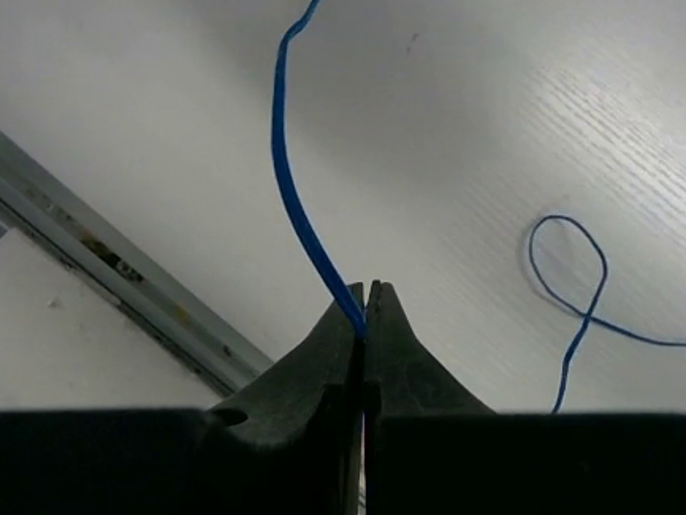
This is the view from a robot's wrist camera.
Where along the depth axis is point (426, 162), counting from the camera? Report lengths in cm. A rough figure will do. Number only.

34

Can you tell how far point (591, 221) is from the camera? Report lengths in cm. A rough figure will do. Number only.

33

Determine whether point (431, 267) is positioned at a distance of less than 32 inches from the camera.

yes

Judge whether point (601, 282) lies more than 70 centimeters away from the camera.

no

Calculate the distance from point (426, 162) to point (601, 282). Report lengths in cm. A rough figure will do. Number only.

12

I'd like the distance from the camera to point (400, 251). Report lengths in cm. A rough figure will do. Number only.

35

